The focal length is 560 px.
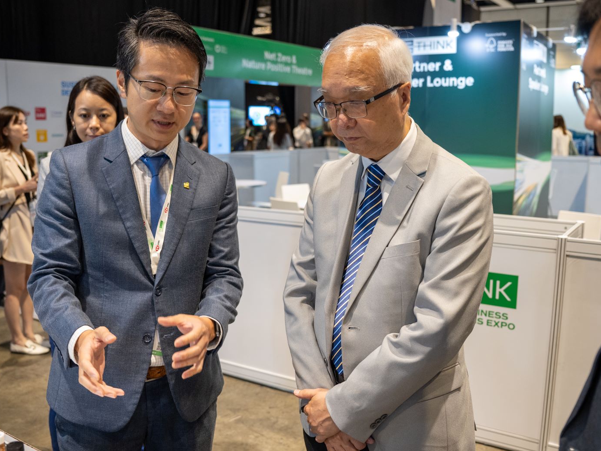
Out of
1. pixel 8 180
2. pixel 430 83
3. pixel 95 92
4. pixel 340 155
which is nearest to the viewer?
pixel 95 92

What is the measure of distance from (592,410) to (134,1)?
491 cm

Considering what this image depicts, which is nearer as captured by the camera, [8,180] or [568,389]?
[568,389]

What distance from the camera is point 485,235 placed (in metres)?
1.35

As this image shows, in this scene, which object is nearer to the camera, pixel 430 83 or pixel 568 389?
pixel 568 389

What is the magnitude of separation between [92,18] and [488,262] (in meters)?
4.12

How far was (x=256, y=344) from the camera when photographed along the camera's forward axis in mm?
3571

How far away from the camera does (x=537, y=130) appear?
5417mm

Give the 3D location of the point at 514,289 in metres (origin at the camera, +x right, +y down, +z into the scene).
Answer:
(1.06, 0.32, 2.75)

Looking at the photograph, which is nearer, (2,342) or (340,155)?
(2,342)

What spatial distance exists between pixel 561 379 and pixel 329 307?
179 centimetres

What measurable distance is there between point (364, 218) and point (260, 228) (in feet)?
6.75

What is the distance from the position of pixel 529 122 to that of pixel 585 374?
2941mm

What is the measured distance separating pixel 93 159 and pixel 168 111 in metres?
0.22

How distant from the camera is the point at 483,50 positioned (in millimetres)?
4532

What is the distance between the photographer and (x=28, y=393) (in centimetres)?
349

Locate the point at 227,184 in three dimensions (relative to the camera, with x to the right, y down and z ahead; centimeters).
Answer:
(-20, -12, 157)

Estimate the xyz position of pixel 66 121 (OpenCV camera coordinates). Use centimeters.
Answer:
(-113, -50, 276)

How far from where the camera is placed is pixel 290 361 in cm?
354

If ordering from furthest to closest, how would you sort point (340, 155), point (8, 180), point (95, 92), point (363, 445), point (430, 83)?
point (340, 155)
point (430, 83)
point (8, 180)
point (95, 92)
point (363, 445)

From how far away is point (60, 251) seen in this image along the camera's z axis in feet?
4.43

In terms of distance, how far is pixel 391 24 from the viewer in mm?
8738

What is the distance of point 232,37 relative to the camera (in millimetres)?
6088
